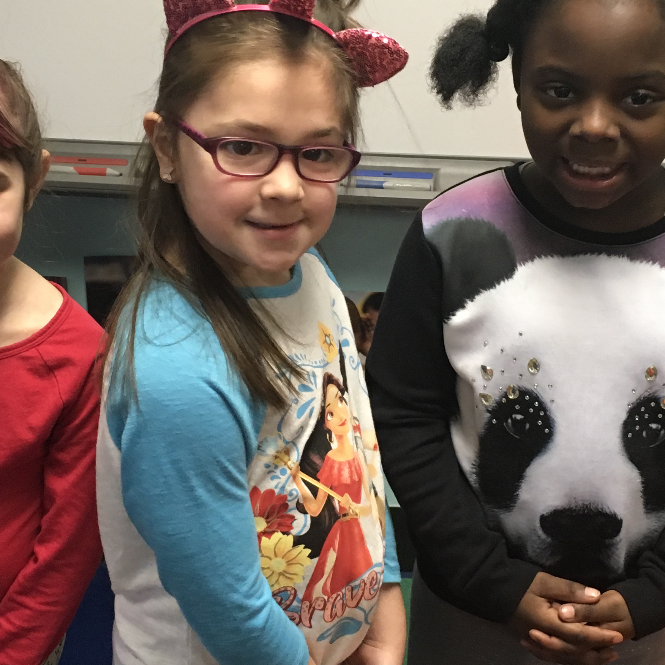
how long is the thing, the purple glasses at column 271, row 155
0.14 m.
How far is the purple glasses at column 271, row 155 away from the pink cat ear headband at column 288, row 1?
0.11 m.
How far into the scene is the pink cat ear headband at column 288, row 1, counting from the camera?
0.94 m.
